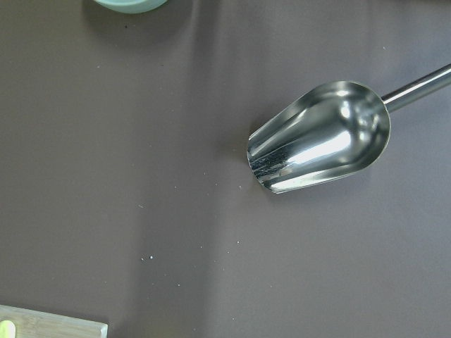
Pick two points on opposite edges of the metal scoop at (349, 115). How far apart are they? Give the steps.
Actual size ~ 9.1 cm
Edge pixels: (340, 81), (364, 168)
Apparent size = sqrt((364 - 340)**2 + (168 - 81)**2) = 90 px
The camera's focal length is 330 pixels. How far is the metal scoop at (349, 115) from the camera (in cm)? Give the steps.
Distance = focal length * actual size / apparent size = 330 * 9.1 / 90 = 33.4 cm
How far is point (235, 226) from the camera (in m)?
0.371
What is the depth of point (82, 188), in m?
0.386
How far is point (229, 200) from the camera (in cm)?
37.2
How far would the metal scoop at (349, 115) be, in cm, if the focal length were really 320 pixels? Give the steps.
Distance = focal length * actual size / apparent size = 320 * 9.1 / 90 = 32.4 cm
